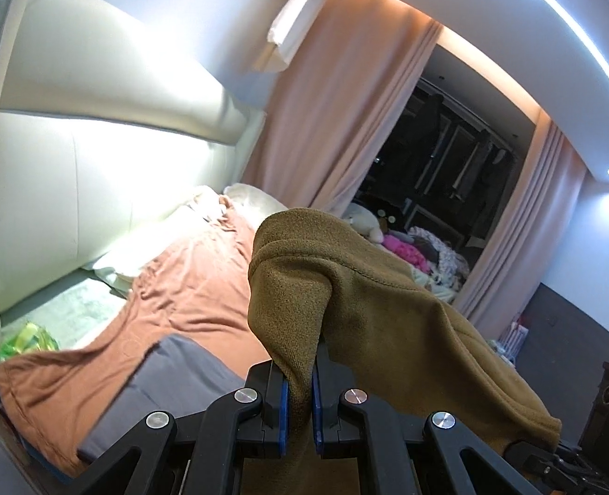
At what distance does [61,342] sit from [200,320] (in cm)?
36.1

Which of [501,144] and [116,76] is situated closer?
[116,76]

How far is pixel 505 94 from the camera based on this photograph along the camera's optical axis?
1602 mm

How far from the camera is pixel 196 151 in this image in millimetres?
1082

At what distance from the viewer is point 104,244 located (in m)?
0.632

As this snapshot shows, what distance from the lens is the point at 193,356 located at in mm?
498

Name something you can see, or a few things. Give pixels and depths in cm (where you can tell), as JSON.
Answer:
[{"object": "folded grey garment", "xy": [166, 388], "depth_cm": 40.0}, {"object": "rust-brown sheet", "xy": [184, 295], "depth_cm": 68.2}, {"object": "olive-brown garment", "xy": [370, 309]}]

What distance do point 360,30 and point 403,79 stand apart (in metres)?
0.449

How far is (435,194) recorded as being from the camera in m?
2.633

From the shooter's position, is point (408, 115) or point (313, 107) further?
point (408, 115)

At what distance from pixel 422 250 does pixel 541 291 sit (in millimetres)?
1222

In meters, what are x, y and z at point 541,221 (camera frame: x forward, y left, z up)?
(1.668, -1.863, 0.232)

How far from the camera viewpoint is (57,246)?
45.6cm

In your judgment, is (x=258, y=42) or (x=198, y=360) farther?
(x=258, y=42)

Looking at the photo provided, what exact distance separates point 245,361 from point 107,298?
0.392 m

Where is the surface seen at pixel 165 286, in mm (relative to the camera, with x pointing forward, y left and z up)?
(660, 351, -94)

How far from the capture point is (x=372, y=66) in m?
1.520

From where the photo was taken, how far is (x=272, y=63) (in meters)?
1.350
